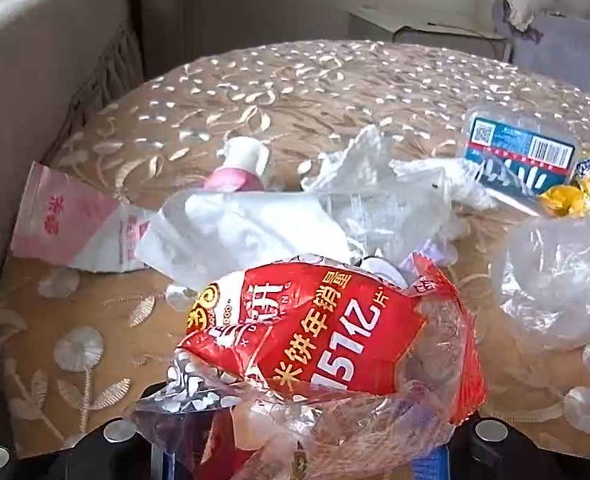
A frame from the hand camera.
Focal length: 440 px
Q1. I'd like to know the distance between the crumpled red rice-cracker bag located at [329, 330] and the pink bottle located at [240, 166].
A1. About 16.4 centimetres

Q2. how far the spot at pixel [250, 84] from the spot at pixel [41, 187]
A2. About 27.3 centimetres

Q3. which of the spot at pixel [99, 258] and the spot at pixel [9, 416] does the camera see from farther away
A3. The spot at pixel [99, 258]

Q4. The spot at pixel [200, 132] is how far from the spot at pixel [9, 416]?
A4. About 24.9 centimetres

Q5. Say how far the spot at pixel [204, 431] is from the spot at pixel [99, 258].
A5. About 16.5 centimetres

Q6. Tell me the distance from the viewpoint to the pink bottle located at [240, 166].
A6. About 23.0 centimetres

Q7. Where along the depth axis is the crumpled red rice-cracker bag located at [329, 330], counting from the camera?
A7. About 8.0 centimetres

Q8. From this vantage point, how far off is the spot at pixel [200, 132]?
A8. About 33.1 centimetres

